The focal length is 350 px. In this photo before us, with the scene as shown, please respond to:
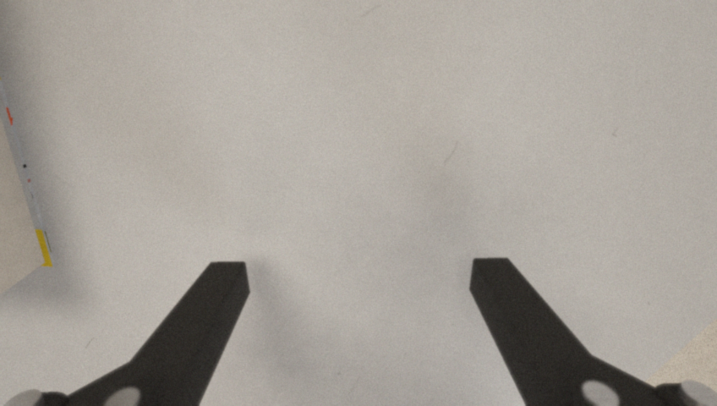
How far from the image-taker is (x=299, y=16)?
84mm

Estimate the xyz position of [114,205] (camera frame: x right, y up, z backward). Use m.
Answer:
(-0.071, -0.001, -0.103)

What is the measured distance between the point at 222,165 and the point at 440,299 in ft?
0.267

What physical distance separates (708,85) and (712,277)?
67 millimetres

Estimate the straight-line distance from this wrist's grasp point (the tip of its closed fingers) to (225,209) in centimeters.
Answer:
4.4

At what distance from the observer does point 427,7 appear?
8.4 centimetres

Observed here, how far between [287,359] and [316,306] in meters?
0.027

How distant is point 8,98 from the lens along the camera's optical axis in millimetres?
90

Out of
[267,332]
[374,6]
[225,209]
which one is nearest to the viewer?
[374,6]

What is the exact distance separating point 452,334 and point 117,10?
0.447 ft

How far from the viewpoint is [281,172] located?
0.328ft

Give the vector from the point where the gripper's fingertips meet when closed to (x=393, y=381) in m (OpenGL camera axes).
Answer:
(0.013, -0.048, -0.039)

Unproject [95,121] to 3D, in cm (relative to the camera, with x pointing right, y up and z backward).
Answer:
(-6.9, 2.1, -9.3)

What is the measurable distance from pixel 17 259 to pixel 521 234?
0.484ft

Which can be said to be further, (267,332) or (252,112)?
(267,332)

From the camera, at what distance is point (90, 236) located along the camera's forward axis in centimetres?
10.7

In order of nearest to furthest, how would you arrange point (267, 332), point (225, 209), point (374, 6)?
point (374, 6), point (225, 209), point (267, 332)

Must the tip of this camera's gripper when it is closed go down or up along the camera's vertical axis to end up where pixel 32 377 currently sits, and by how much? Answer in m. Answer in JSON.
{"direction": "down", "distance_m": 0.045}

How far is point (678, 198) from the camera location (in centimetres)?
10.6

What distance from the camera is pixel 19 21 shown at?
0.083 metres

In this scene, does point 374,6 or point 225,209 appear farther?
point 225,209

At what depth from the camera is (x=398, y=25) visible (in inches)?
3.35

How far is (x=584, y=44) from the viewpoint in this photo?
88mm

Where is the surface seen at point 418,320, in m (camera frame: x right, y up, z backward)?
(0.021, -0.041, -0.123)

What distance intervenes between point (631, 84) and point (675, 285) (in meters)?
0.074
